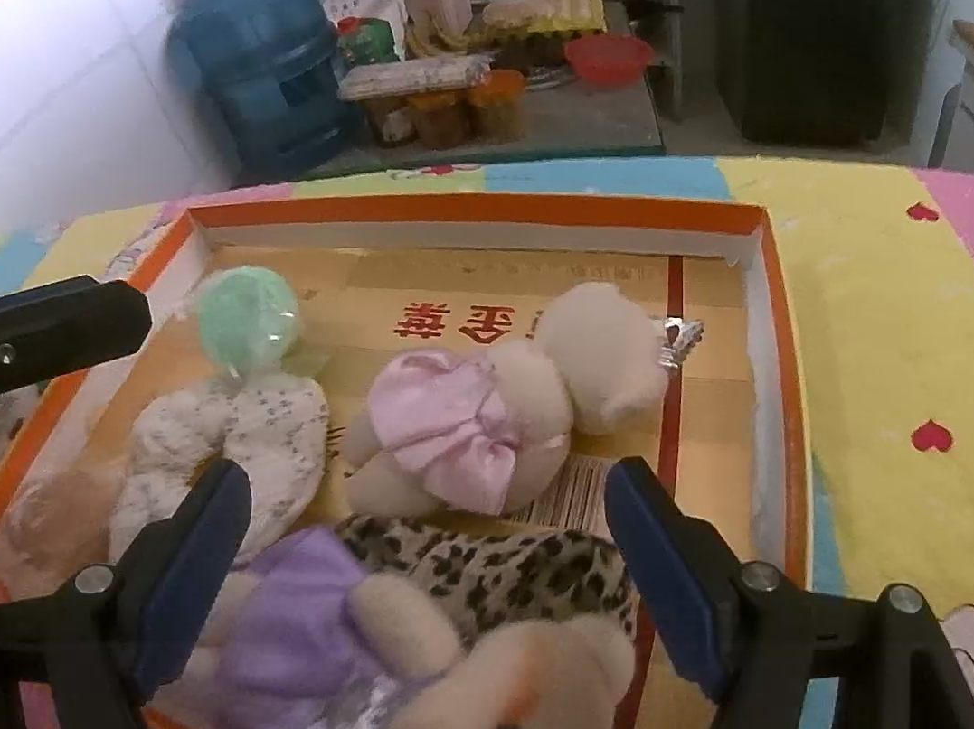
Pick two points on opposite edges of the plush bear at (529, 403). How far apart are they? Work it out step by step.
Physical size ≈ 9.5 cm
Edge pixels: (354, 472), (661, 353)
Size in pixels = √((661 - 354)² + (472 - 353)²) = 329 px
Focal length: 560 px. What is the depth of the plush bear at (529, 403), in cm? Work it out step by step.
Depth = focal length × physical size / size in pixels = 560 × 9.5 / 329 = 16.2 cm
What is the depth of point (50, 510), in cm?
15.6
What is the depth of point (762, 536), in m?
0.134
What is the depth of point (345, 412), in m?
0.209
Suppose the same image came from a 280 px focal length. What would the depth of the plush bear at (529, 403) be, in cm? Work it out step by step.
Depth = focal length × physical size / size in pixels = 280 × 9.5 / 329 = 8.1 cm
